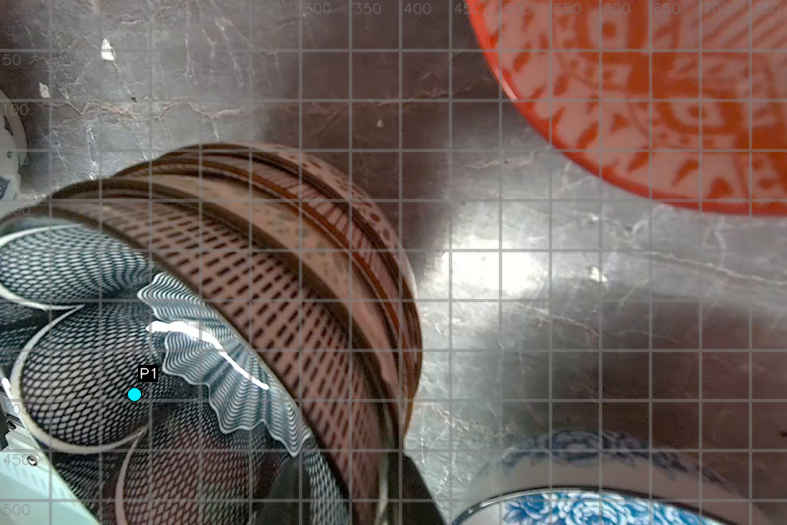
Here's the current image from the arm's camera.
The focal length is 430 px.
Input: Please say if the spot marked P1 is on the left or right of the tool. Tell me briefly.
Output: From what I can see, left.
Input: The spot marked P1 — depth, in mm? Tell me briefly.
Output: Depth: 146 mm.
